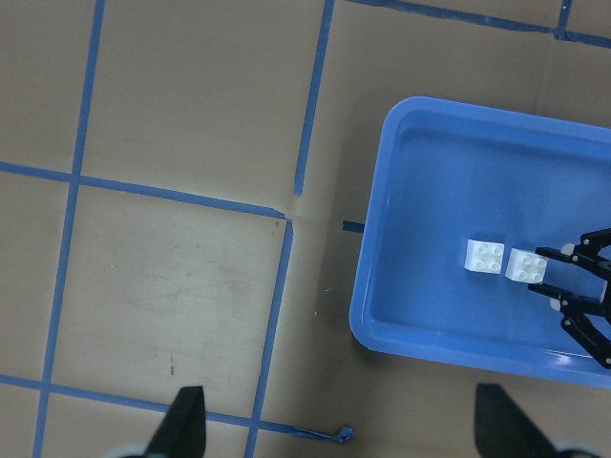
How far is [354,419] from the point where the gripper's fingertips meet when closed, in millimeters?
378

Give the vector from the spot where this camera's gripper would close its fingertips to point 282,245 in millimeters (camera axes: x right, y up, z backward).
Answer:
(-41, 41, -329)

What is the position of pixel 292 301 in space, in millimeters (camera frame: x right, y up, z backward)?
(-17, -79, -494)

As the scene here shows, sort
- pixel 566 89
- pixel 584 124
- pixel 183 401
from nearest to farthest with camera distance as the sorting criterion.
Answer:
1. pixel 183 401
2. pixel 584 124
3. pixel 566 89

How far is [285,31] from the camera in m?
0.472

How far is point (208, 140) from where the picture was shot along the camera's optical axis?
0.482 meters

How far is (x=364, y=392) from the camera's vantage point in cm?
50.0

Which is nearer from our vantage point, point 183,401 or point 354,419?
point 183,401

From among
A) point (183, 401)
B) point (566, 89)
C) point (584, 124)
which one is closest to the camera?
point (183, 401)

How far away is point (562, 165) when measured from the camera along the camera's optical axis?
0.476 m

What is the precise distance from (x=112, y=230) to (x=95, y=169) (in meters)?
0.069

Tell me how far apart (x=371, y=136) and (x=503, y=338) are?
10.49 inches

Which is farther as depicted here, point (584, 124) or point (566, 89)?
point (566, 89)

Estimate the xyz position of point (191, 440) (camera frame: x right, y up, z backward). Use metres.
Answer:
(-0.034, -0.061, -0.128)

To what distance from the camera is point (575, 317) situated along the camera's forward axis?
421 mm

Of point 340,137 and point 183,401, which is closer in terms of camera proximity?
point 183,401

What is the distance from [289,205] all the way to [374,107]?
0.140 meters

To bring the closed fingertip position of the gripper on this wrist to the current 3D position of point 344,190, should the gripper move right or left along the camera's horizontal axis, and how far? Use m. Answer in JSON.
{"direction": "right", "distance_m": 0.027}

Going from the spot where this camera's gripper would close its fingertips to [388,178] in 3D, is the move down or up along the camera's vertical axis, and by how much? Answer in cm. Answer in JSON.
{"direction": "up", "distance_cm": 11.0}

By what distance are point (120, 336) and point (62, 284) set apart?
8.7cm

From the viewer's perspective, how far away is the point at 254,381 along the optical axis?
50.1 centimetres

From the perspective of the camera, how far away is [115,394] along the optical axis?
50.4cm

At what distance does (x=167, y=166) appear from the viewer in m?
0.484

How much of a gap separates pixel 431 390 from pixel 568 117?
1.096ft

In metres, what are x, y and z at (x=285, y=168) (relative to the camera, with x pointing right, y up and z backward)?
(-0.024, 0.068, -0.483)

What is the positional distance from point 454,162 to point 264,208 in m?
0.212

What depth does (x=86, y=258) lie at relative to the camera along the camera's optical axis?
49.3cm
